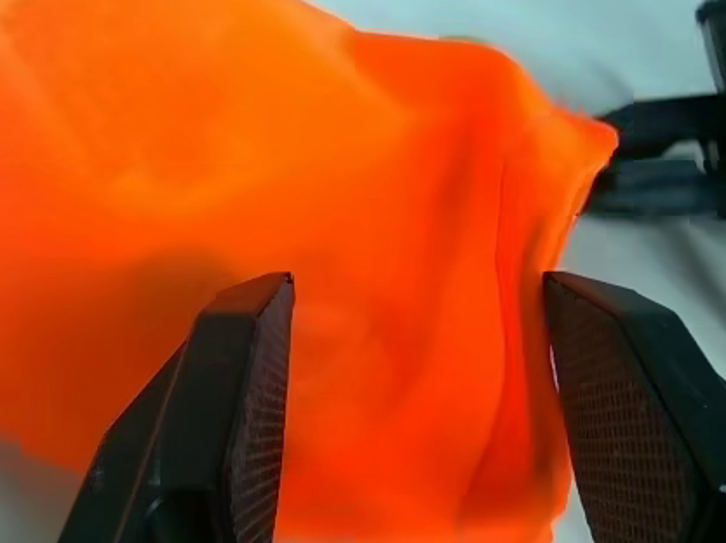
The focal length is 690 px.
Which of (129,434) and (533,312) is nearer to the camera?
(129,434)

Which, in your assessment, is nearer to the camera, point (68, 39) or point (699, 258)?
point (68, 39)

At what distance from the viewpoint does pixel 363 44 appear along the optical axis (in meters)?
0.172

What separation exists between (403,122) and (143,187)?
0.194ft

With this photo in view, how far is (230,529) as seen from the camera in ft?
0.210

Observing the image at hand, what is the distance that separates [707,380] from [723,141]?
0.567 feet

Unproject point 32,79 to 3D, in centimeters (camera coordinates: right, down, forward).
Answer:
(-7.1, -4.1, 14.4)

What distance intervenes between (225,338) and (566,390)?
47 millimetres

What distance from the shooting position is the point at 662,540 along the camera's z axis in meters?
0.067

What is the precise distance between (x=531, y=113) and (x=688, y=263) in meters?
0.127

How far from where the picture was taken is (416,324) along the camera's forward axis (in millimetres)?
127

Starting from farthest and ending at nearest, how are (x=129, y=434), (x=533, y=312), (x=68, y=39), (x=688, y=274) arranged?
(x=688, y=274) → (x=68, y=39) → (x=533, y=312) → (x=129, y=434)

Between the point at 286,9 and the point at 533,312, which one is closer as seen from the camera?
the point at 533,312

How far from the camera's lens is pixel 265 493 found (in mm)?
78

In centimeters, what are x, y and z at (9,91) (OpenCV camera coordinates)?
(-7.4, -3.8, 14.1)

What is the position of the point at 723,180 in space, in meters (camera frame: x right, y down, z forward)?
(0.115, -0.029, 0.219)

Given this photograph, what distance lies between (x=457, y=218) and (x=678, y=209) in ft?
0.405

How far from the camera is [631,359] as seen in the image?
73 millimetres

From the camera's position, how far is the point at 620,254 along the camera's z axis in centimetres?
22.8

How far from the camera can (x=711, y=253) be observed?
247mm

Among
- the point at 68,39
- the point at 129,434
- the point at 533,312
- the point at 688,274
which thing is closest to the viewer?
the point at 129,434

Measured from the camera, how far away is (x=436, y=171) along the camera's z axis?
0.146 meters

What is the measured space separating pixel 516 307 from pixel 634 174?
138mm
